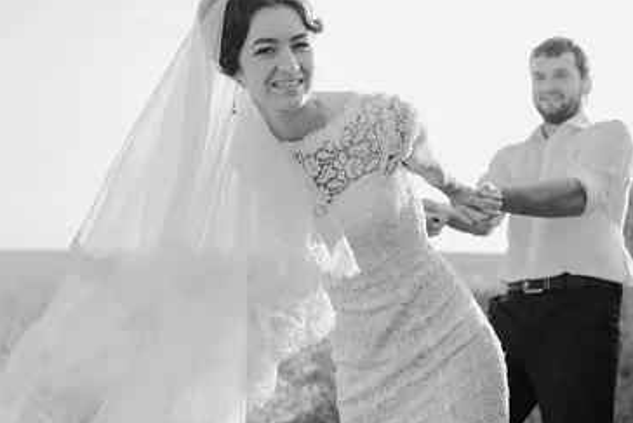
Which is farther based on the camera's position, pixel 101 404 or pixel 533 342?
pixel 533 342

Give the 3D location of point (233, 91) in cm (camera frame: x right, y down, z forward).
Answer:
(-24, -34, 287)

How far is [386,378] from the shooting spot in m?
2.91

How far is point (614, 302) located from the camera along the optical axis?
150 inches

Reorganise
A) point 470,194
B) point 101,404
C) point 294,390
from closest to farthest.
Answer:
point 101,404
point 470,194
point 294,390

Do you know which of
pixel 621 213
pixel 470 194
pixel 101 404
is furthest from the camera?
pixel 621 213

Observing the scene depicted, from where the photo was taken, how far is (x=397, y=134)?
2.77m

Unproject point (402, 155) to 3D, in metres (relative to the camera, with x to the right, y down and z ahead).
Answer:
(0.24, -0.16, 2.79)

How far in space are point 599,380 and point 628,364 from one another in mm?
3635

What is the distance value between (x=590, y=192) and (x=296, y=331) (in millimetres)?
1480

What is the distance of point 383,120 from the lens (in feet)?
9.09

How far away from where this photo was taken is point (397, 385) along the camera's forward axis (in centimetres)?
290

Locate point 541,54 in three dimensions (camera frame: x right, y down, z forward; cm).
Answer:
(92, -64, 405)

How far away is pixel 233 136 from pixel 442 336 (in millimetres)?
819

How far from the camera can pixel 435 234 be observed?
3.29m

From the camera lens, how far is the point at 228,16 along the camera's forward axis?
2740 millimetres

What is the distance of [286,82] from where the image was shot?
2.66 meters

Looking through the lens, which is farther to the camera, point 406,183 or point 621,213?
point 621,213

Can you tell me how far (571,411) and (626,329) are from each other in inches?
147

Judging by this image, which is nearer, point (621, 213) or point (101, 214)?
point (101, 214)

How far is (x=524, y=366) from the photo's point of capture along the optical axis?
12.6ft

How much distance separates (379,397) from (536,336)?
3.66 feet

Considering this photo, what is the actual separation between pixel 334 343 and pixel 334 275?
33 centimetres
